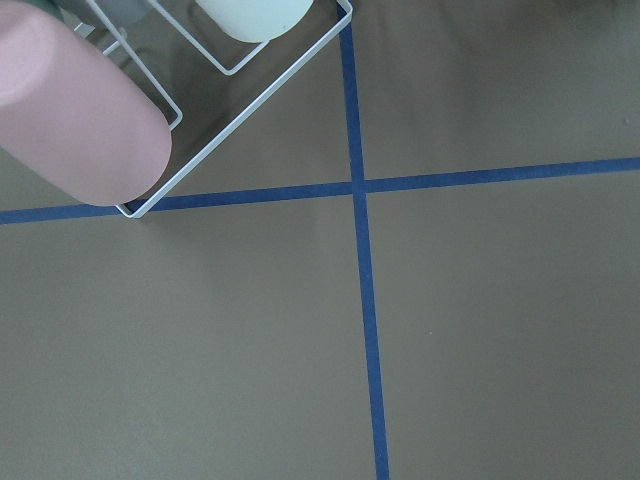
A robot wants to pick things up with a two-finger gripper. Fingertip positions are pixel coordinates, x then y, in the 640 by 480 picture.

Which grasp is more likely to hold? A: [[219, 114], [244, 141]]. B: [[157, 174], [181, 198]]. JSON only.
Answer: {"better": "A", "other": "off_balance"}

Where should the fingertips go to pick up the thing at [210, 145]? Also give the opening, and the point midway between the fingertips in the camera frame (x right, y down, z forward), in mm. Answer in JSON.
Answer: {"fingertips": [[214, 121], [237, 145]], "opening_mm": 25, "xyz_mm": [-70, -82, 348]}

